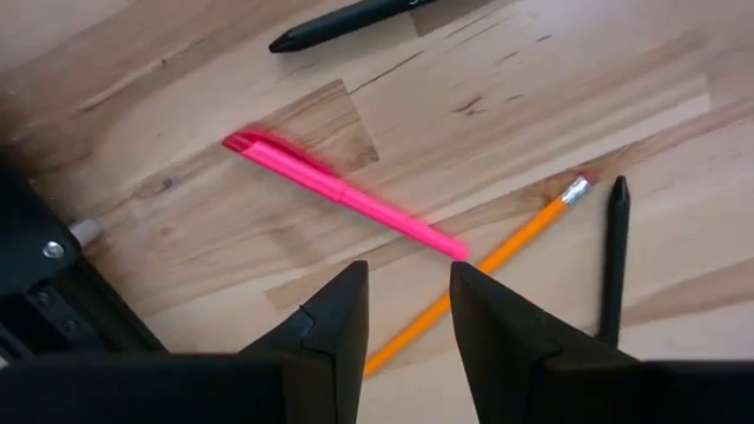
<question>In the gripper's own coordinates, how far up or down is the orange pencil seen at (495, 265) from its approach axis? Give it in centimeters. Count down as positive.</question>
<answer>+4.3</answer>
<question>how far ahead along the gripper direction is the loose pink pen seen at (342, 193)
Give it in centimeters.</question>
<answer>8.8</answer>
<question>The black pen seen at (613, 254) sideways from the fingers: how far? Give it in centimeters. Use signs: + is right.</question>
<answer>+11.6</answer>
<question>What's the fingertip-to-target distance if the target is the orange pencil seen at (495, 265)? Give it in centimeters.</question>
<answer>11.6</answer>
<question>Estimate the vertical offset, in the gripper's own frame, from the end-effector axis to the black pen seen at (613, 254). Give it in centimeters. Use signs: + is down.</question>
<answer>+3.5</answer>
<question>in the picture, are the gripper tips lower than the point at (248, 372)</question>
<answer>no</answer>
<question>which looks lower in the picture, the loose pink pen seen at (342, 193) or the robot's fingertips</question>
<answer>the robot's fingertips</answer>
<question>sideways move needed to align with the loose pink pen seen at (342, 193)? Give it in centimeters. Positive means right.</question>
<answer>-2.9</answer>
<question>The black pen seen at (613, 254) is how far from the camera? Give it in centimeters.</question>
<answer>20.6</answer>
